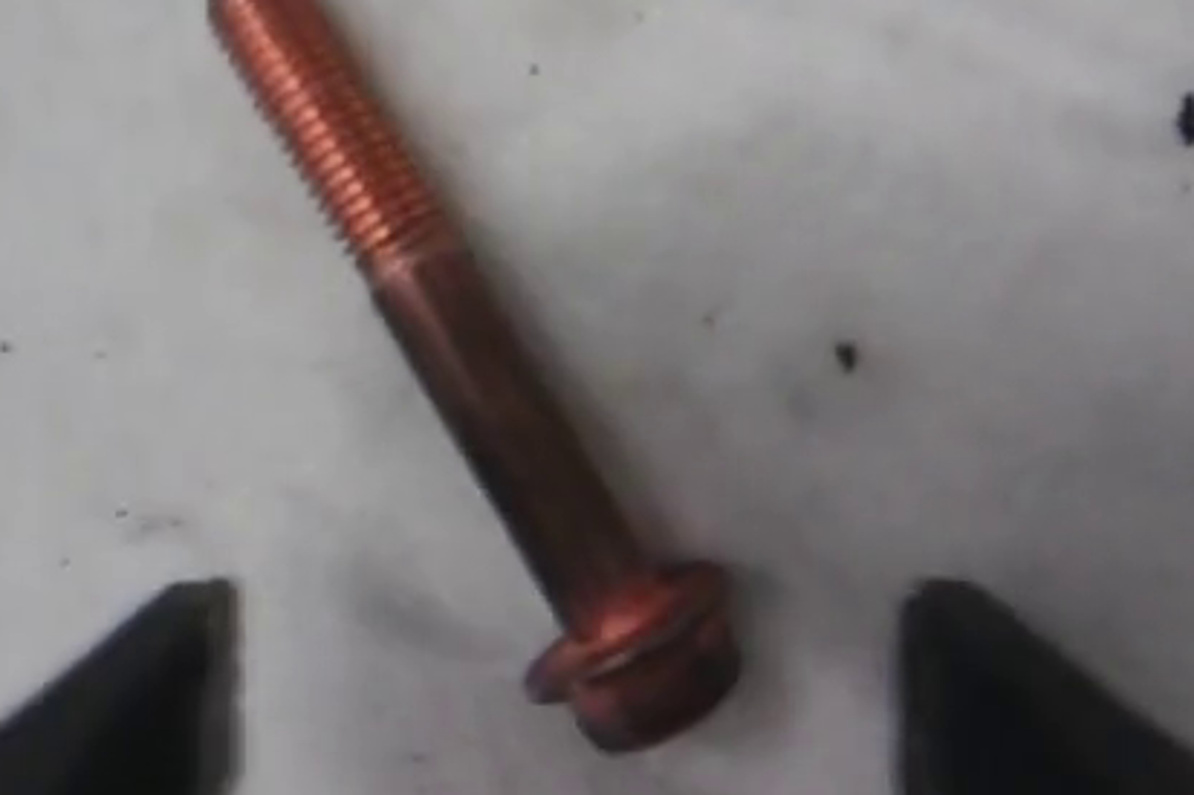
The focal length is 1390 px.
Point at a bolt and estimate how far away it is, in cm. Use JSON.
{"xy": [469, 362], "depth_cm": 12.6}
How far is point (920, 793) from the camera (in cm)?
11.1
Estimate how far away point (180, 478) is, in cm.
14.4
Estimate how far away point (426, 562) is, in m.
0.141
